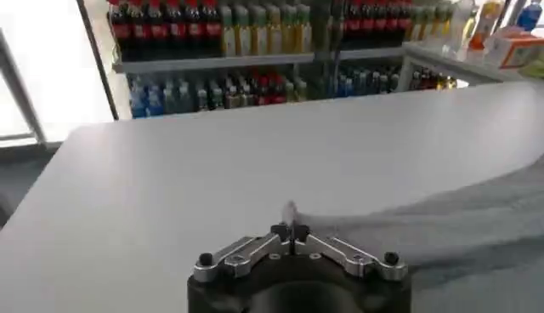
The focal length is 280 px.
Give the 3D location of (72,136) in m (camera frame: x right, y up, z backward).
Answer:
(-0.357, 0.042, -0.496)

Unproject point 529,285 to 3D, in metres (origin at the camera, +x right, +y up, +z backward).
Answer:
(0.240, -0.117, -0.262)

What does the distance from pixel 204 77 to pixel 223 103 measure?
21.3 centimetres

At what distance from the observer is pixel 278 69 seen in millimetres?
1477

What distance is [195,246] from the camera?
29.6 centimetres

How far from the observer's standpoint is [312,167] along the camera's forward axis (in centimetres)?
42.2

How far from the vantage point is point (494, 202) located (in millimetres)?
355

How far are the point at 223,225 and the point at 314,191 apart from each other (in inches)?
5.02

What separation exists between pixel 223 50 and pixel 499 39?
1.04 meters

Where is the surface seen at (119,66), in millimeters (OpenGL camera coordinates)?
(-628, 382, -1140)

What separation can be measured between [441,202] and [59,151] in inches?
22.54

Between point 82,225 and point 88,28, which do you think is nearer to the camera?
point 82,225

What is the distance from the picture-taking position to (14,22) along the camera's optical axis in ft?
4.79

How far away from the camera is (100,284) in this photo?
25.7cm

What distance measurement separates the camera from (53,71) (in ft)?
5.25

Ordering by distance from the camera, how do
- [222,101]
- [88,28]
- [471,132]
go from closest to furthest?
[471,132] < [88,28] < [222,101]

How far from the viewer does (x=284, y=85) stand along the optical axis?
1.39 m

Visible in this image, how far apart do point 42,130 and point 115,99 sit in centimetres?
96.3

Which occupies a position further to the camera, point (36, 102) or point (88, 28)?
point (36, 102)

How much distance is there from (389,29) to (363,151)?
4.058 feet

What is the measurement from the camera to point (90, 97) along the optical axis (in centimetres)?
172.4

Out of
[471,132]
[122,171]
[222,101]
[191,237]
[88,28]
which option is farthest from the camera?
[222,101]

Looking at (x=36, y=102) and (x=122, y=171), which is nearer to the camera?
(x=122, y=171)
